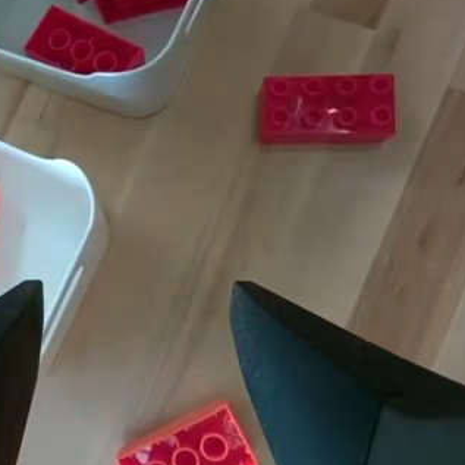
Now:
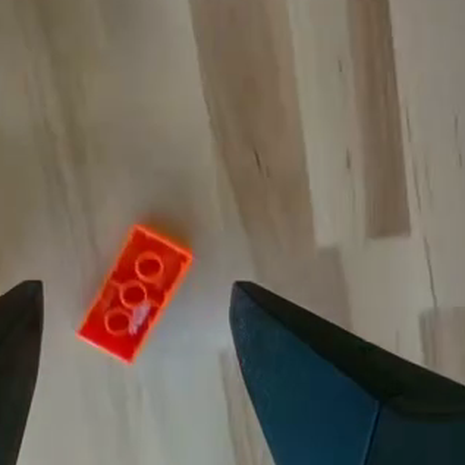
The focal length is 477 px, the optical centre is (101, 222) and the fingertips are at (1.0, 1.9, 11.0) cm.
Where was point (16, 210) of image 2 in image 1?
[128, 322]
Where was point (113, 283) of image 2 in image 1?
[172, 440]
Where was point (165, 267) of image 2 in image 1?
[227, 455]
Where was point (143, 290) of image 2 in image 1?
[196, 461]
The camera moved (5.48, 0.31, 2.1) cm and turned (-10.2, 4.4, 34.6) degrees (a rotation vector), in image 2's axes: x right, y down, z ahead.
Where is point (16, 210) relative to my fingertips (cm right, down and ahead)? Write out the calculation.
Same point in image 1: (128, 322)
Lens distortion: small
With the camera's turn undone = (128, 322) rotated by (10.2, -4.4, -34.6) degrees = (119, 219)
Parallax in x = 119 - 16 = 103 px
Pixels from centre = 119 - 101 = 18 px
Depth = (focal length × move right - pixels from centre × move ahead) / parallax = (477 × 5.48 - 18 × 2.1) / 103 = (2613.96 - 37.8) / 103 = 2576.16 / 103 = 25.0 cm
Right of the camera = (x - centre x) × depth / focal length = (16 - 101) × 25.0 / 477 = -4.5 cm
Down from the camera = (y - centre y) × depth / focal length = (210 - 222) × 25.0 / 477 = -0.6 cm
Offset = (right, down, depth) - fingertips = (-4.5, -0.6, 25.0) - (1.0, 1.9, 11.0) = (-5.5, -2.5, 14.0) cm
Between the fingers? no
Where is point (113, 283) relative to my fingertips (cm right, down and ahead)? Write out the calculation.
Same point in image 1: (172, 440)
Lens distortion: small
With the camera's turn undone = (172, 440) rotated by (10.2, -4.4, -34.6) degrees = (214, 285)
Parallax in x = 214 - 113 = 101 px
Pixels from centre = 214 - 101 = 113 px
Depth = (focal length × move right - pixels from centre × move ahead) / parallax = (477 × 5.48 - 113 × 2.1) / 101 = (2613.96 - 237.3) / 101 = 2376.66 / 101 = 23.5 cm
Right of the camera = (x - centre x) × depth / focal length = (113 - 101) × 23.5 / 477 = 0.6 cm
Down from the camera = (y - centre y) × depth / focal length = (283 - 222) × 23.5 / 477 = 3.0 cm
Offset = (right, down, depth) - fingertips = (0.6, 3.0, 23.5) - (1.0, 1.9, 11.0) = (-0.4, 1.1, 12.5) cm
Between the fingers? no
